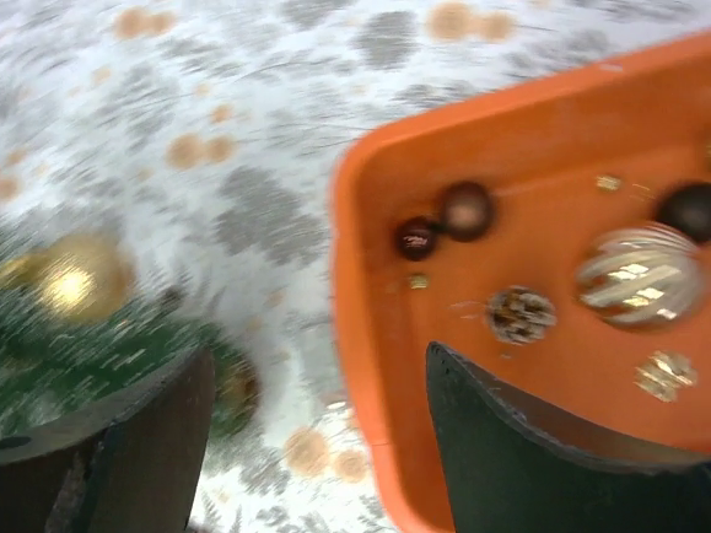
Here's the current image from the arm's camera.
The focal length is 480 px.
<question>If the pine cone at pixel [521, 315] were nudged slightly to the left from the camera's view, would the pine cone and the gold ball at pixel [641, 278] end up closer together or further apart?</question>
<answer>further apart</answer>
<question>If the gripper must move toward the gold ball, should it shift left or right in the camera image?</question>
<answer>right</answer>
